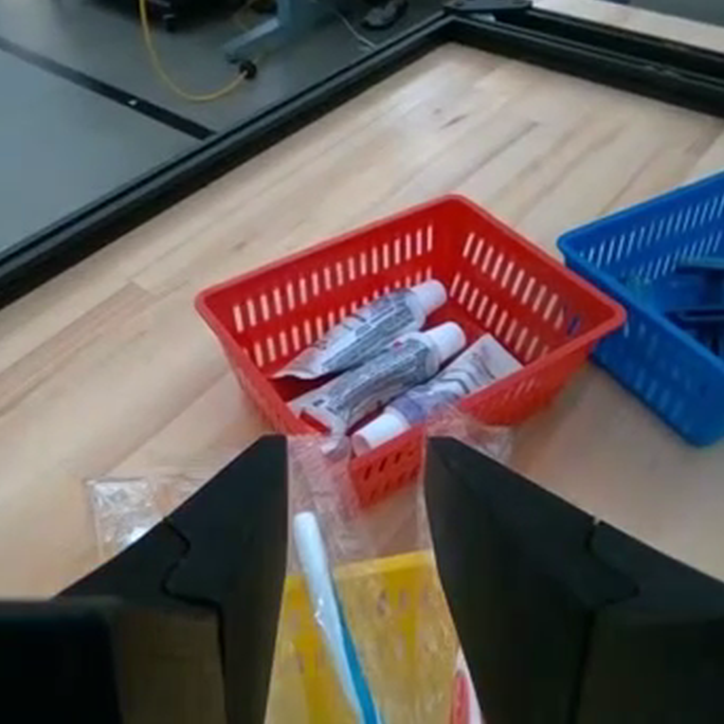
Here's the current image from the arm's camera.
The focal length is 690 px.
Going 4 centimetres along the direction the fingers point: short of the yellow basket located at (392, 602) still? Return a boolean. True
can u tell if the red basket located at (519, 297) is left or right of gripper Right
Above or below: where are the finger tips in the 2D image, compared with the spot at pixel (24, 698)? Above
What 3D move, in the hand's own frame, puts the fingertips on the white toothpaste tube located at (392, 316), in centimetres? Right 3.5 centimetres, down 4.1 centimetres, forward 22.1 centimetres
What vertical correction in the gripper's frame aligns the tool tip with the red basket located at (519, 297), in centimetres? Down 3.1 centimetres
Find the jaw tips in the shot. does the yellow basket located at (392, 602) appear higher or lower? Lower
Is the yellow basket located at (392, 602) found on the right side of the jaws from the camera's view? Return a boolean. True
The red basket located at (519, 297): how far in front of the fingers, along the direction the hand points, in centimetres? 21.8 centimetres
